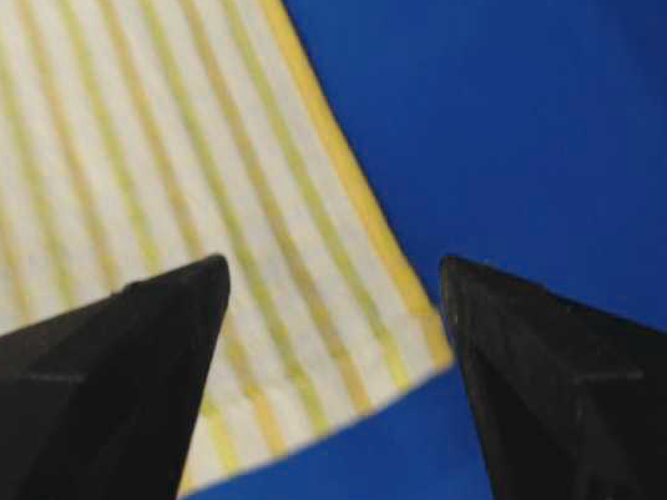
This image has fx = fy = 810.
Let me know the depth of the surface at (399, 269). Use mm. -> 245 mm
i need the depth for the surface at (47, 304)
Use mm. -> 247 mm
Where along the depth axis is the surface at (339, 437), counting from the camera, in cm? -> 22.7 cm
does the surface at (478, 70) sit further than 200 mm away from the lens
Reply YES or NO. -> YES
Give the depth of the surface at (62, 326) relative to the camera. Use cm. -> 10.2 cm
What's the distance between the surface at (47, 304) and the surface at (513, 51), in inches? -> 6.7 in
